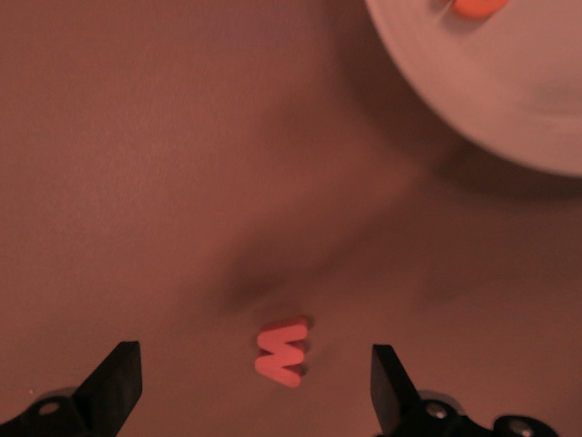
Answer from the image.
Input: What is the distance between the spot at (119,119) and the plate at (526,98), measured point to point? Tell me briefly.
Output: Around 176 mm.
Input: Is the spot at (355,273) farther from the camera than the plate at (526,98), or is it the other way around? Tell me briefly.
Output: Looks like the spot at (355,273).
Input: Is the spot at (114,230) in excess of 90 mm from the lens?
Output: Yes
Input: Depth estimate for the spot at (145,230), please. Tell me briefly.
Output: Around 190 mm.
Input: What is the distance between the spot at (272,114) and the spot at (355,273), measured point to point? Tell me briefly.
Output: 85 mm or so.
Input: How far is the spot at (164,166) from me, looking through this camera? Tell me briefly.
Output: That's 181 mm.
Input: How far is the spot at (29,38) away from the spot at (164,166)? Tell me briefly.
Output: The distance is about 80 mm.
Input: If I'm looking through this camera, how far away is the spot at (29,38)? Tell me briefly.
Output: The depth is 169 mm.
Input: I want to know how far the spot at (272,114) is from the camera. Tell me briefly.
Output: Its depth is about 173 mm.
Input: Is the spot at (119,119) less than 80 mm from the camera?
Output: No
